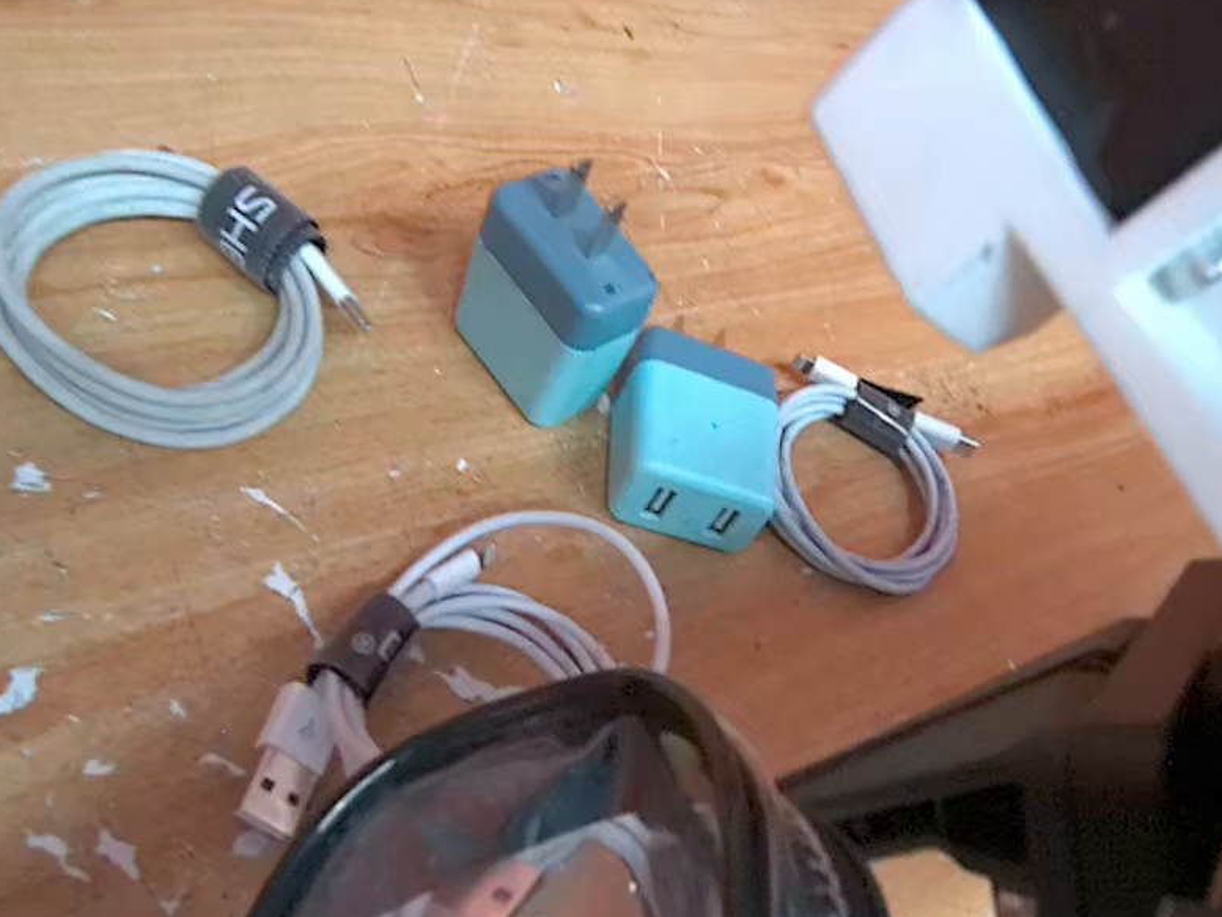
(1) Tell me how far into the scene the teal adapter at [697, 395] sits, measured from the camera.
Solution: 11in
